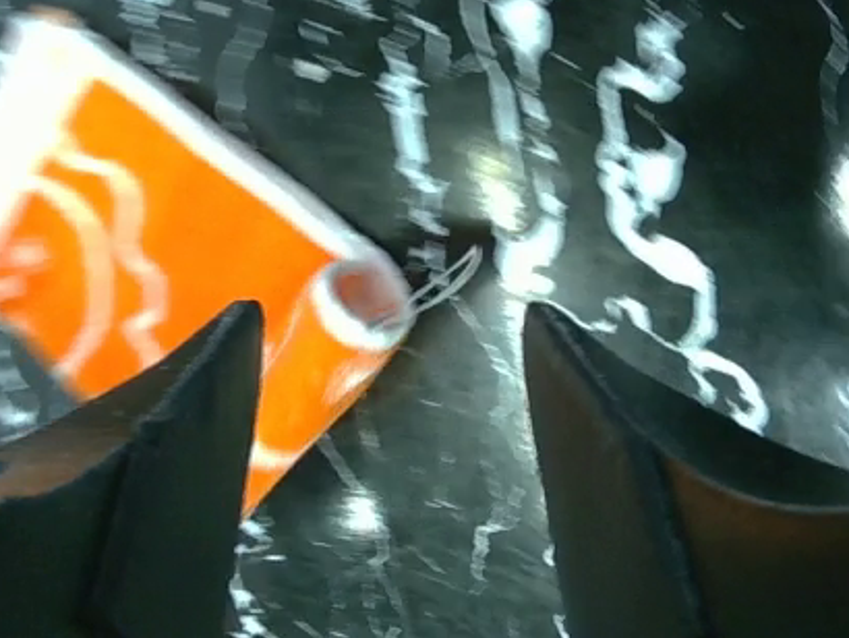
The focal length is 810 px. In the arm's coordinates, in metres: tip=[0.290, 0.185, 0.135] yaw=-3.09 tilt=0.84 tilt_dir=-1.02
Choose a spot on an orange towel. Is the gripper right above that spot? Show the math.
Orange towel: pixel (108, 220)
Spot straight below the gripper: (577, 222)
Gap right in the picture ≈ -0.184 m
Gap up in the picture ≈ -0.009 m
Picture right, in the arm's axes = (cos(yaw), sin(yaw)) = (cos(-3.09), sin(-3.09)) = (-0.999, -0.052)
Picture up, in the arm's axes = (-sin(yaw), cos(yaw)) = (0.052, -0.999)
Move = gap right × picture right + gap up × picture up = -0.184 × (-0.999, -0.052) + (-0.009) × (0.052, -0.999) = (0.183, 0.019) m
Goal = tip + move = (0.290, 0.185) + (0.183, 0.019) = (0.473, 0.204) m
Length of the move = √(0.183² + 0.019²) = 0.184 m
Lined up (within 0.02 m)? 0.184 ≥ 0.02, so no
